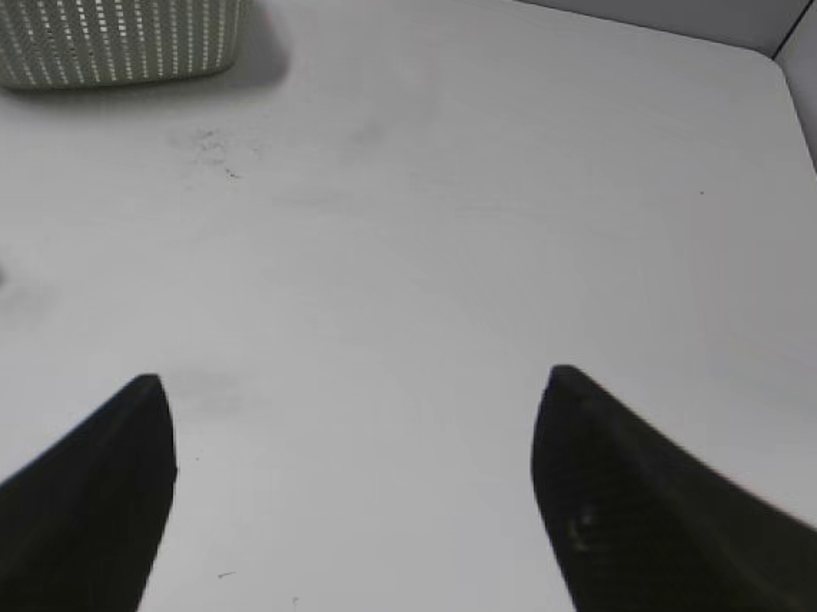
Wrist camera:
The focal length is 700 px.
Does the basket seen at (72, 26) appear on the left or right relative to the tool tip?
left
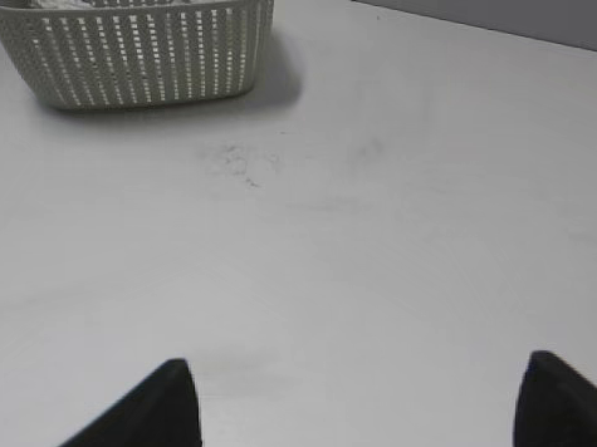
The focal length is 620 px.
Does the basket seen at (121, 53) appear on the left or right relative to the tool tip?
left
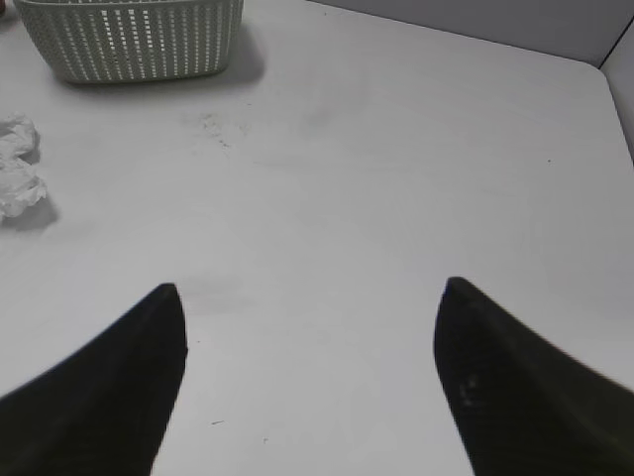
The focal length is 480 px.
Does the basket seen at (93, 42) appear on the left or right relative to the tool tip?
left
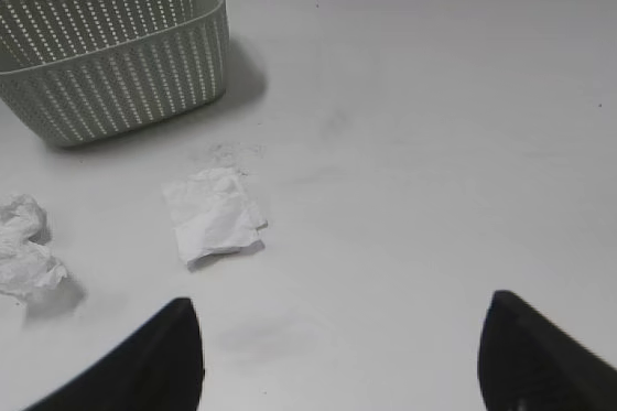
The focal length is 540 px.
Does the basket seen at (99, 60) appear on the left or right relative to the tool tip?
left
